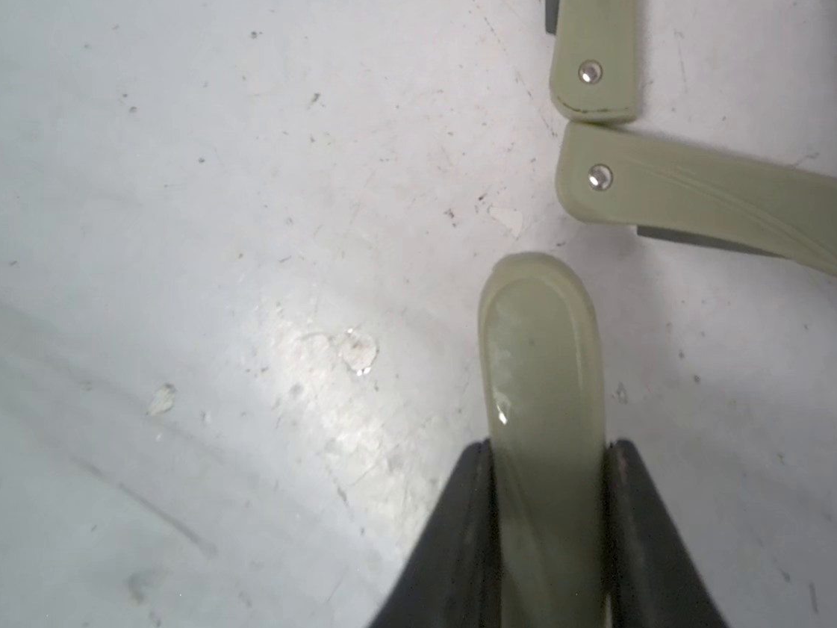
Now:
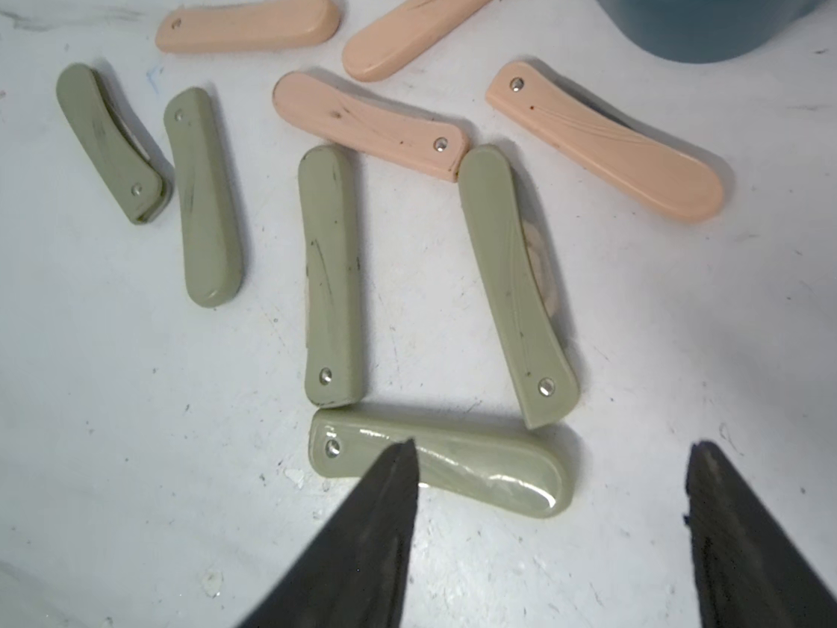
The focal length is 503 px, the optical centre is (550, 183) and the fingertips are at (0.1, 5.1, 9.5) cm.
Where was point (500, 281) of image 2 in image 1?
out of view
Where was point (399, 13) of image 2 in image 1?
out of view
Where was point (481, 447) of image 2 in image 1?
out of view
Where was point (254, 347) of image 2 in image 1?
[440, 26]
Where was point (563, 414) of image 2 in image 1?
out of view
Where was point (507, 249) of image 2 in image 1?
out of view
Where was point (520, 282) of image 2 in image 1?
out of view
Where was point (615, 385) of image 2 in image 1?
out of view
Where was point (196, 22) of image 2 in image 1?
out of view
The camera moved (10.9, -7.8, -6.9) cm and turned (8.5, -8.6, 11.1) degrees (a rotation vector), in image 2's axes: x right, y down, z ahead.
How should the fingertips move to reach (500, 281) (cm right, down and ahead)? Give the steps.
In image 1: out of view, so can't triangulate
Depth ≈ 18.4 cm
Right of the camera ≈ -1.8 cm
Down from the camera ≈ 3.4 cm
From the fingertips = (right, down, depth) - fingertips = (-1.8, 3.4, 18.4) - (0.1, 5.1, 9.5) = (-1.9, -1.7, 8.9) cm
Would closing now pinch that exact spot? no
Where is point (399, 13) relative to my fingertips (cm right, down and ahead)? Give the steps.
In image 1: out of view, so can't triangulate
Depth ≈ 22.1 cm
Right of the camera ≈ -6.6 cm
Down from the camera ≈ -7.0 cm
From the fingertips = (right, down, depth) - fingertips = (-6.6, -7.0, 22.1) - (0.1, 5.1, 9.5) = (-6.7, -12.1, 12.6) cm
Would closing now pinch that exact spot? no
